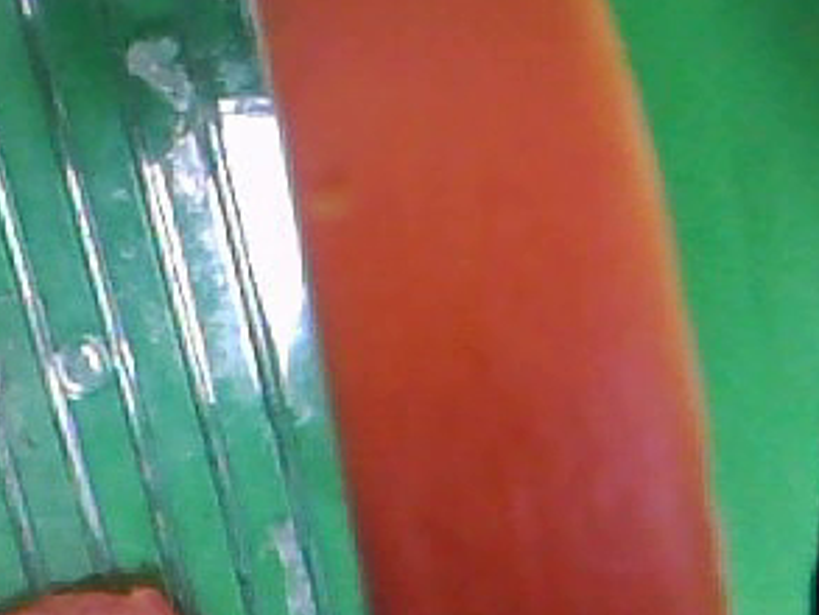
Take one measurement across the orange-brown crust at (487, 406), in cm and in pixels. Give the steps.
Physical size ≈ 1.7 cm
Opposite edges: (343, 433), (692, 368)
Size in pixels = √((692 - 343)² + (433 - 368)²) = 355 px
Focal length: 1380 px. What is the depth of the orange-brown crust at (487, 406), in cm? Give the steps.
Distance = focal length × physical size / size in pixels = 1380 × 1.7 / 355 = 6.6 cm
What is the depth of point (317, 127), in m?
0.068
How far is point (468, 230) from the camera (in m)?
0.066
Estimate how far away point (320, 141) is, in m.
0.068
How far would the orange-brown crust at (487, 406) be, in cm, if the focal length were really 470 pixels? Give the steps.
Distance = focal length × physical size / size in pixels = 470 × 1.7 / 355 = 2.3 cm
